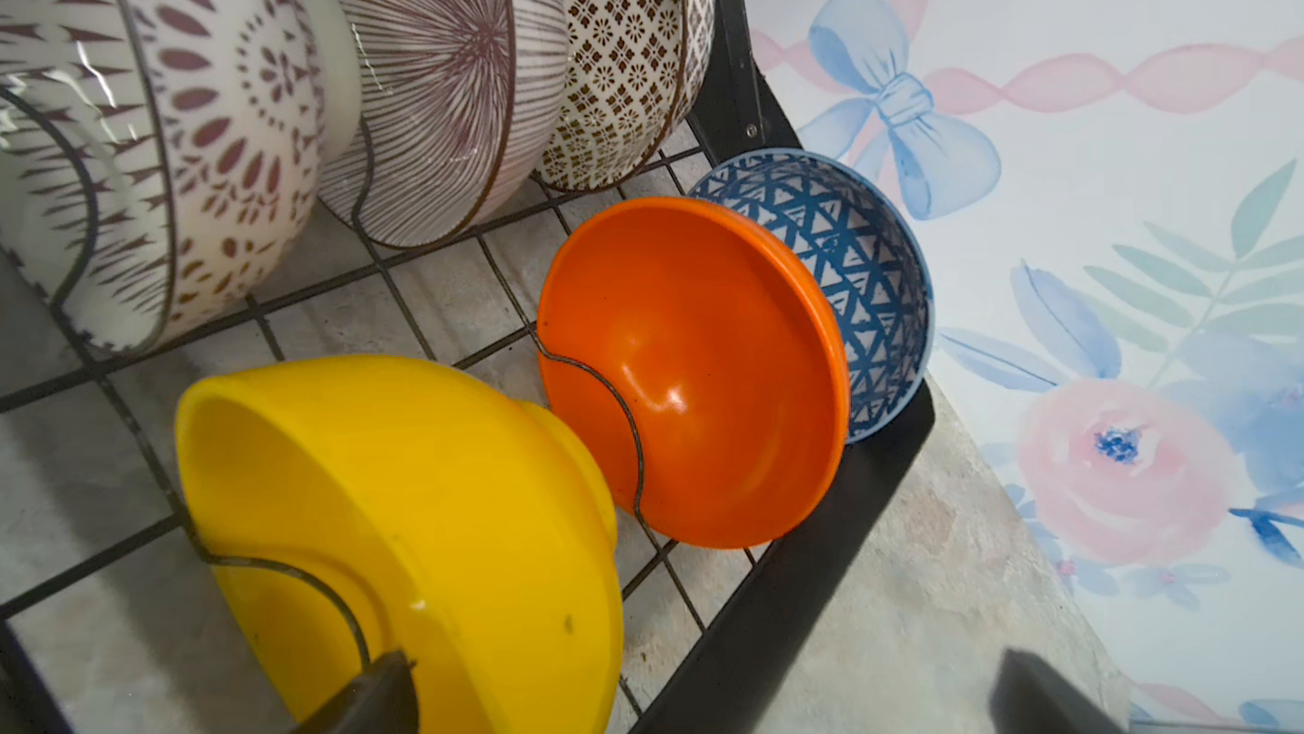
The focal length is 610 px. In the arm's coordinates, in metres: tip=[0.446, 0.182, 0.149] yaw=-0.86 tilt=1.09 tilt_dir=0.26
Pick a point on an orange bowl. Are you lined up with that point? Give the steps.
Orange bowl: pixel (693, 376)
Going straight down, the gripper lands at: (606, 683)
Offset right in the image ≈ 0.061 m
Offset up in the image ≈ 0.089 m
Image right, in the arm's axes = (cos(yaw), sin(yaw)) = (cos(-0.86), sin(-0.86)) = (0.652, -0.758)
Image up, in the arm's axes = (-sin(yaw), cos(yaw)) = (0.758, 0.652)
Move = offset right × image right + offset up × image up = 0.061 × (0.652, -0.758) + 0.089 × (0.758, 0.652) = (0.107, 0.012) m
Goal = tip + move = (0.446, 0.182) + (0.107, 0.012) = (0.553, 0.194) m
Distance to move = √(0.107² + 0.012²) = 0.108 m
Lined up (within 0.02 m)? 0.108 ≥ 0.02, so no
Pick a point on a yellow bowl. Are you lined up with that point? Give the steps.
Yellow bowl: pixel (448, 565)
Going straight down, the gripper lands at: (606, 683)
Offset right in the image ≈ -0.034 m
Offset up in the image ≈ 0.015 m
Image right, in the arm's axes = (cos(yaw), sin(yaw)) = (cos(-0.86), sin(-0.86)) = (0.652, -0.758)
Image up, in the arm's axes = (-sin(yaw), cos(yaw)) = (0.758, 0.652)
Move = offset right × image right + offset up × image up = -0.034 × (0.652, -0.758) + 0.015 × (0.758, 0.652) = (-0.011, 0.036) m
Goal = tip + move = (0.446, 0.182) + (-0.011, 0.036) = (0.435, 0.218) m
Distance to move = √((-0.011)² + 0.036²) = 0.038 m
Lined up (within 0.02 m)? 0.038 ≥ 0.02, so no
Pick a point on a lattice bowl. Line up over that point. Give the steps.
Lattice bowl: pixel (619, 7)
Going straight down, the gripper lands at: (606, 683)
Offset right in the image ≈ 0.014 m
Offset up in the image ≈ 0.227 m
Image right, in the arm's axes = (cos(yaw), sin(yaw)) = (cos(-0.86), sin(-0.86)) = (0.652, -0.758)
Image up, in the arm's axes = (-sin(yaw), cos(yaw)) = (0.758, 0.652)
Move = offset right × image right + offset up × image up = 0.014 × (0.652, -0.758) + 0.227 × (0.758, 0.652) = (0.181, 0.137) m
Goal = tip + move = (0.446, 0.182) + (0.181, 0.137) = (0.627, 0.319) m
Distance to move = √(0.181² + 0.137²) = 0.227 m
Lined up before the move (within 0.02 m)? 0.227 ≥ 0.02, so no
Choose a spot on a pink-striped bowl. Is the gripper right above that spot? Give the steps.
Pink-striped bowl: pixel (439, 16)
Going straight down, the gripper lands at: (606, 683)
Offset right in the image ≈ -0.046 m
Offset up in the image ≈ 0.186 m
Image right, in the arm's axes = (cos(yaw), sin(yaw)) = (cos(-0.86), sin(-0.86)) = (0.652, -0.758)
Image up, in the arm's axes = (-sin(yaw), cos(yaw)) = (0.758, 0.652)
Move = offset right × image right + offset up × image up = -0.046 × (0.652, -0.758) + 0.186 × (0.758, 0.652) = (0.111, 0.156) m
Goal = tip + move = (0.446, 0.182) + (0.111, 0.156) = (0.557, 0.338) m
Distance to move = √(0.111² + 0.156²) = 0.191 m
Lined up (within 0.02 m)? 0.191 ≥ 0.02, so no
